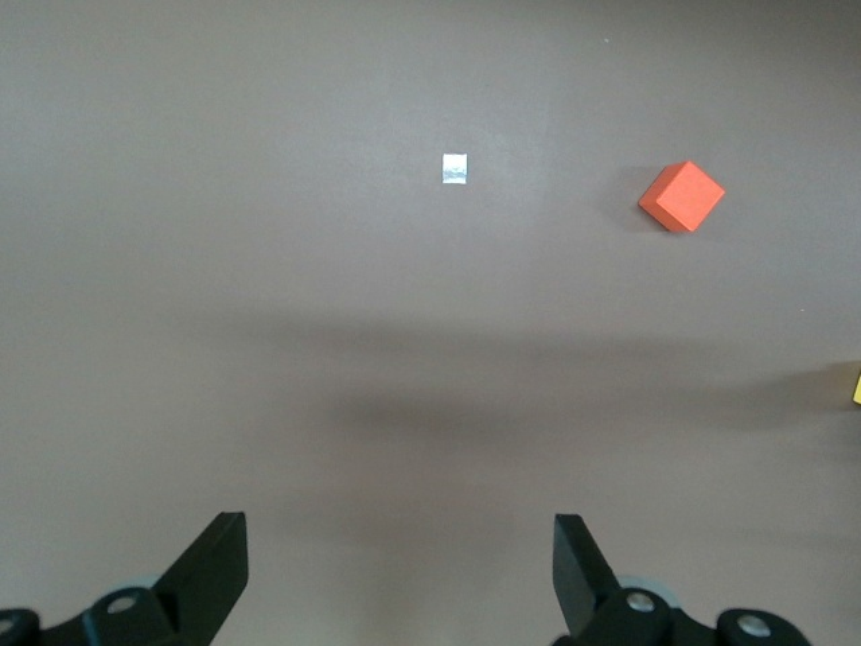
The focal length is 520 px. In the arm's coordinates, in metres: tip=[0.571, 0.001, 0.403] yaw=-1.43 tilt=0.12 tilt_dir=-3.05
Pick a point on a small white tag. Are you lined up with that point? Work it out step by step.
Small white tag: pixel (452, 162)
Where the gripper would land: (427, 306)
Offset right in the picture ≈ 0.030 m
Offset up in the picture ≈ 0.150 m
Picture right, in the arm's axes = (cos(yaw), sin(yaw)) = (cos(-1.43), sin(-1.43)) = (0.140, -0.990)
Picture up, in the arm's axes = (-sin(yaw), cos(yaw)) = (0.990, 0.140)
Move = offset right × picture right + offset up × picture up = 0.030 × (0.140, -0.990) + 0.150 × (0.990, 0.140) = (0.153, -0.009) m
New position = tip + move = (0.571, 0.001) + (0.153, -0.009) = (0.724, -0.008) m
Distance to move = √(0.153² + (-0.009)²) = 0.153 m
Lined up (within 0.02 m)? 0.153 ≥ 0.02, so no
